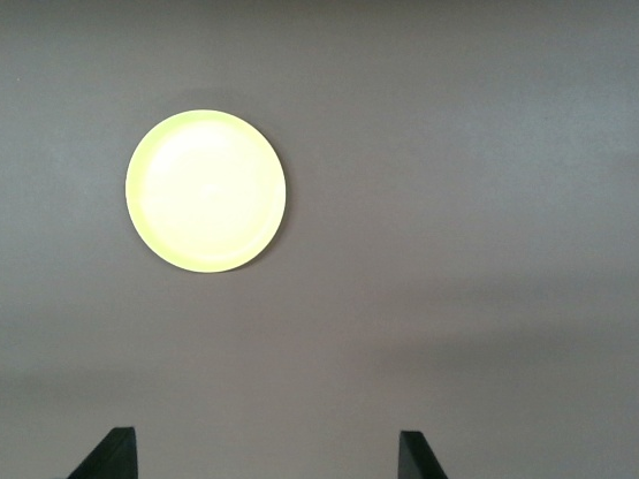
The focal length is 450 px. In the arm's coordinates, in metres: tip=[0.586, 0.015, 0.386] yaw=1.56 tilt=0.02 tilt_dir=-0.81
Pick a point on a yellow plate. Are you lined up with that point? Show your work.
Yellow plate: at (205, 191)
Going straight down, the gripper lands at: (294, 285)
Offset right in the image ~ -0.104 m
Offset up in the image ~ 0.115 m
Image right, in the arm's axes = (cos(yaw), sin(yaw)) = (cos(1.56), sin(1.56)) = (0.011, 1.000)
Image up, in the arm's axes = (-sin(yaw), cos(yaw)) = (-1.000, 0.011)
Move = offset right * image right + offset up * image up = -0.104 * (0.011, 1.000) + 0.115 * (-1.000, 0.011) = (-0.116, -0.103) m
Target = tip + move = (0.586, 0.015) + (-0.116, -0.103) = (0.470, -0.088) m
Distance to move = sqrt((-0.116)**2 + (-0.103)**2) = 0.155 m
Lined up (within 0.02 m)? 0.155 >= 0.02, so no
